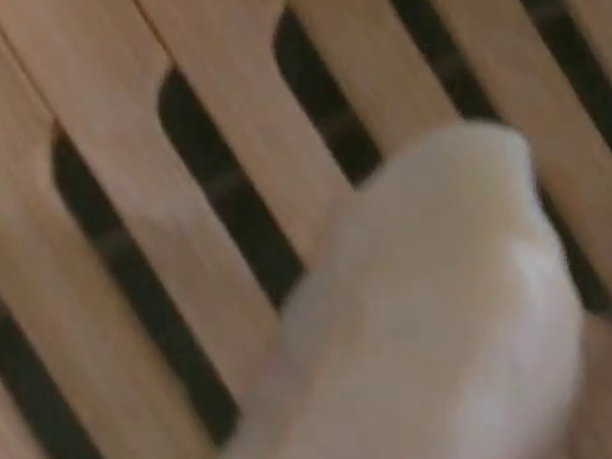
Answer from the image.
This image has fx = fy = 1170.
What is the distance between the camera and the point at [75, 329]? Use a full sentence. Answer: From where the picture was taken, the point at [75, 329] is about 13.6 centimeters away.
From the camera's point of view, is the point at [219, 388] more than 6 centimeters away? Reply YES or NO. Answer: YES
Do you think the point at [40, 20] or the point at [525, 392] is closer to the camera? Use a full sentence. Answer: Of the two, the point at [40, 20] and the point at [525, 392], the one nearest the camera is the point at [525, 392].
